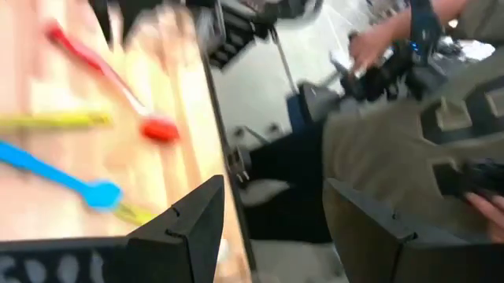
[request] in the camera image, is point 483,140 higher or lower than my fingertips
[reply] Point 483,140 is higher in the camera image.
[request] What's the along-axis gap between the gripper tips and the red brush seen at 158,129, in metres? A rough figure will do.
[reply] Approximately 0.34 m.
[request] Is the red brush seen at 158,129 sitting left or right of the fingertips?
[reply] Left!
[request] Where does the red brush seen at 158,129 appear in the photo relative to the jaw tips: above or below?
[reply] The red brush seen at 158,129 appears above the jaw tips in the photo.
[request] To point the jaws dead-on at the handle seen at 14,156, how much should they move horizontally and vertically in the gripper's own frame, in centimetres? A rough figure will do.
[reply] It's 32 cm left and 7 cm down in the gripper's frame.
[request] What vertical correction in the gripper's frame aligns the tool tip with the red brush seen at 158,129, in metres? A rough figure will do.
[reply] Move the gripper 0.08 m down.
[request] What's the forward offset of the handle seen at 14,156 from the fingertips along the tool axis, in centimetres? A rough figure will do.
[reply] It's 20 cm.
